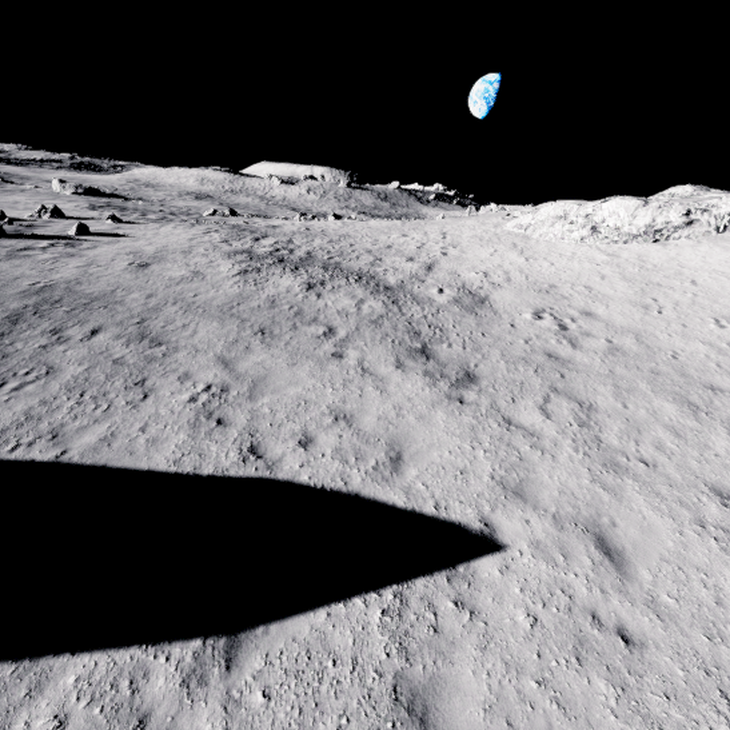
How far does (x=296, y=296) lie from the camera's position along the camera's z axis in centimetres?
1737

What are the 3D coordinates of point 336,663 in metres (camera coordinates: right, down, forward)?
(-0.34, 3.75, 5.58)

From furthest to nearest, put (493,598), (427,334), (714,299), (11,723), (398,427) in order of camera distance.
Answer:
(714,299) → (427,334) → (398,427) → (493,598) → (11,723)

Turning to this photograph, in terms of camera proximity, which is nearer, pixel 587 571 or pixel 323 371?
pixel 587 571

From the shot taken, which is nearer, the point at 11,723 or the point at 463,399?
the point at 11,723

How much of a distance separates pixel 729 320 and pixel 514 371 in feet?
28.1

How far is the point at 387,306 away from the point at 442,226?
23.3m

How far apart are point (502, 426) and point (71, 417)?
9.59m

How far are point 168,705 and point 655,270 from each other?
74.3ft

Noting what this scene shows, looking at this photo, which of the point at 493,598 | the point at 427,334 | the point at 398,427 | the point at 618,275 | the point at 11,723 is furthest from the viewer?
the point at 618,275

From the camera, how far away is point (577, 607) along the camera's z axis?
6234mm

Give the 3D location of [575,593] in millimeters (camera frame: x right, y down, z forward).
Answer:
(3170, 3400, 6425)

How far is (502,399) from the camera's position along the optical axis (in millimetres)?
10961

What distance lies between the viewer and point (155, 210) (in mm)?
60356

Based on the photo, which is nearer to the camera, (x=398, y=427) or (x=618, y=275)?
(x=398, y=427)

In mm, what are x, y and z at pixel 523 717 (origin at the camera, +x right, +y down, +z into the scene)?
(1857, 4076, 5079)

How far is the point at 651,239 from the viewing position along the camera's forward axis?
22412mm

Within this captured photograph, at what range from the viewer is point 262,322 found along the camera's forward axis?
14.7 metres

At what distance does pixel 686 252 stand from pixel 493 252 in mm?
9718

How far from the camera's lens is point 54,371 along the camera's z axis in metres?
11.1

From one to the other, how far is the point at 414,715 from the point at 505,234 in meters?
30.1

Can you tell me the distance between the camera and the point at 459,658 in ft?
18.5

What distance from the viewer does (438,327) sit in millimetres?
14976
